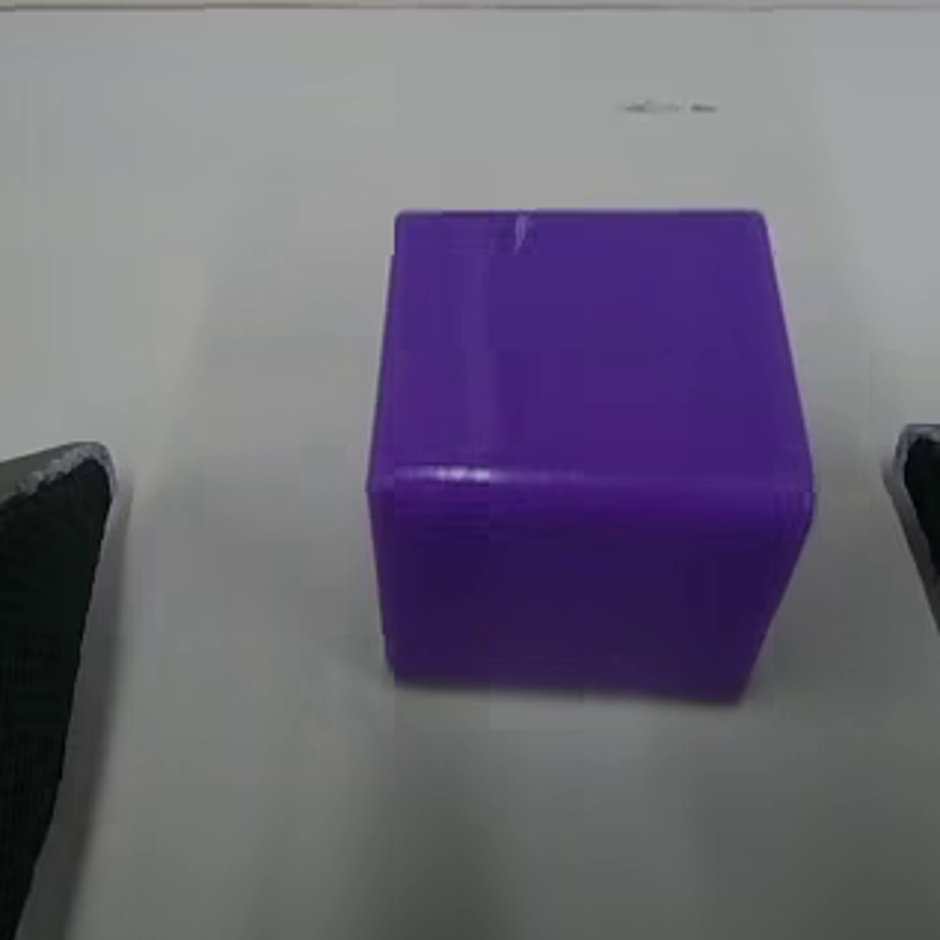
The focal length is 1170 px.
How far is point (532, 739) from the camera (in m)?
0.096
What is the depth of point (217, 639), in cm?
10.2
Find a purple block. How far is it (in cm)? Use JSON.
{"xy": [591, 443], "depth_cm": 8.0}
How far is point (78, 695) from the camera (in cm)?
10.0
